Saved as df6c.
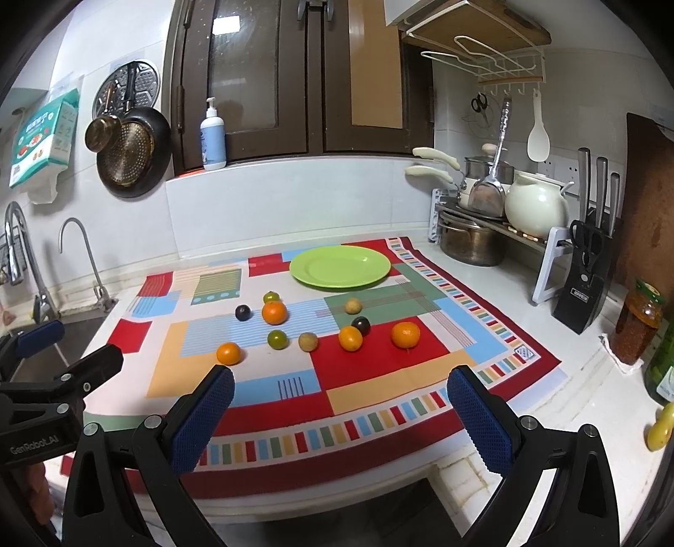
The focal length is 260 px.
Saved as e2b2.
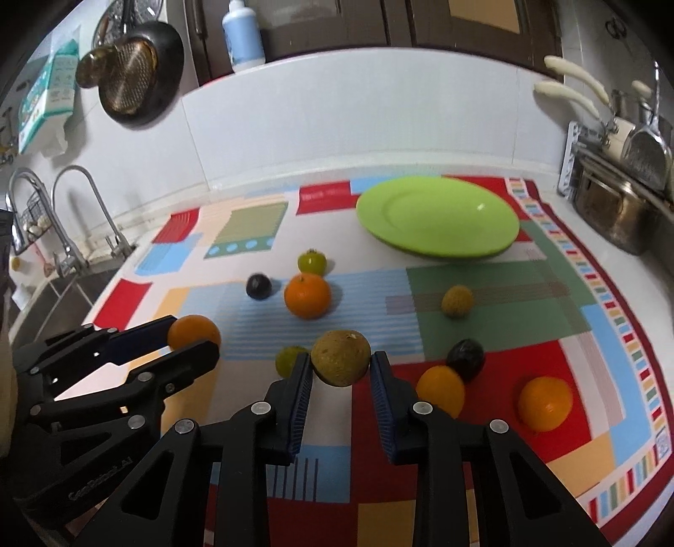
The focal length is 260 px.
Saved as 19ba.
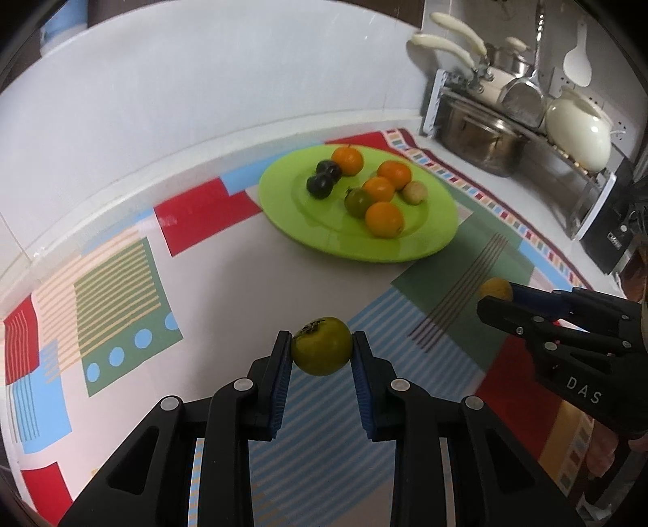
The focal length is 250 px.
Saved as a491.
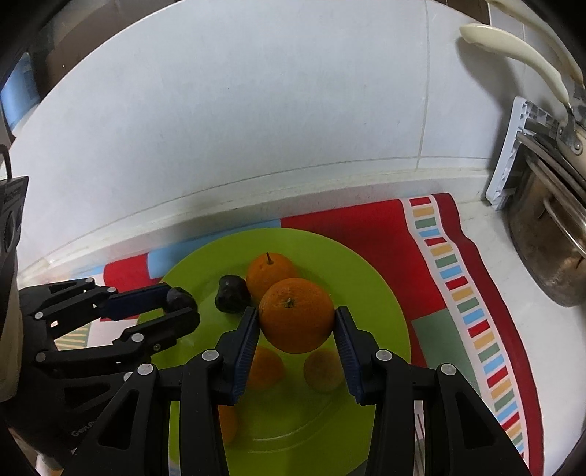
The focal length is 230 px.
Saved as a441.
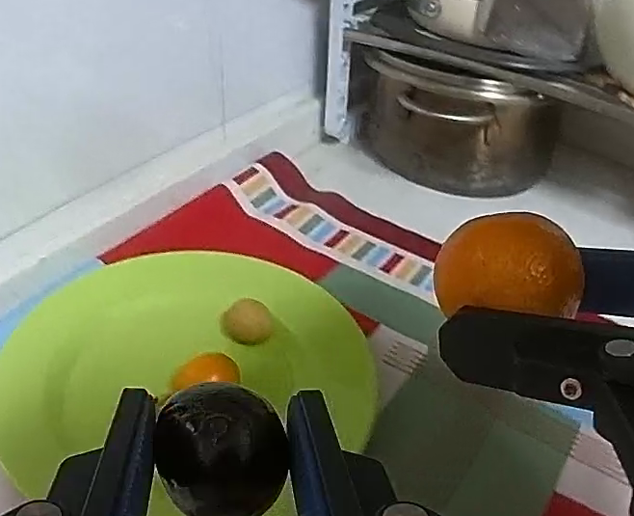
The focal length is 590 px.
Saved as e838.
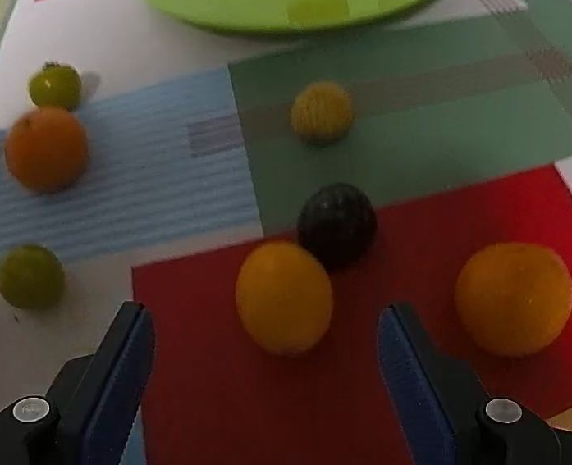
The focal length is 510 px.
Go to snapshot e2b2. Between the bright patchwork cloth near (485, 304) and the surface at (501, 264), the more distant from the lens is the surface at (501, 264).
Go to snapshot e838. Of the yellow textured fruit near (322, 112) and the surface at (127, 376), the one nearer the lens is the surface at (127, 376).
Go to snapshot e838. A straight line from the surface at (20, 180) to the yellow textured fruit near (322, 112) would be 14.0 cm long.
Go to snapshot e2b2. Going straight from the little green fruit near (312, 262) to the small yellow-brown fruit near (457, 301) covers 14.0 cm.
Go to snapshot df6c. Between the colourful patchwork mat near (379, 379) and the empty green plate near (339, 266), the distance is 33.0 cm.
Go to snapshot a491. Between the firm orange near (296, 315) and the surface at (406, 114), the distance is 20.2 cm.
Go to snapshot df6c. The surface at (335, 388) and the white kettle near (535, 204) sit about 48.5 cm from each other.
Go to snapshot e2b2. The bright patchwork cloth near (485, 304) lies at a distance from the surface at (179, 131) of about 54.6 cm.
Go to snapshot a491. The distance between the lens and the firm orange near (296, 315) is 9.9 cm.
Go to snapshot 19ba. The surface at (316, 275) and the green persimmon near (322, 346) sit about 10.2 cm from each other.
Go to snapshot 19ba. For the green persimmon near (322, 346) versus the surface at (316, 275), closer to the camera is the green persimmon near (322, 346).
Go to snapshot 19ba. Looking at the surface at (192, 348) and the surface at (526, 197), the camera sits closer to the surface at (192, 348).
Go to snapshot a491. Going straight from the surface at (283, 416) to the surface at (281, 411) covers 0.4 cm.
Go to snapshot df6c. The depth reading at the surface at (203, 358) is 33.0 cm.
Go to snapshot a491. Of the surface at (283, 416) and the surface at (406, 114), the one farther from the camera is the surface at (406, 114).
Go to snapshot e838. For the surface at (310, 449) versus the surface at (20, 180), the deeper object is the surface at (20, 180).
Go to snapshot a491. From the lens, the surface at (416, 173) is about 20.9 cm away.
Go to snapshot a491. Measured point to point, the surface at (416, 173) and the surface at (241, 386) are 24.3 cm apart.
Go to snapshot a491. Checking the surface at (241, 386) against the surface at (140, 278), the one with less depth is the surface at (241, 386).
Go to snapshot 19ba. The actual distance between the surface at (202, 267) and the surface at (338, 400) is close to 14.9 cm.
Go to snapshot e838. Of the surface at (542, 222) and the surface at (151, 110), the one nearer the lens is the surface at (542, 222).
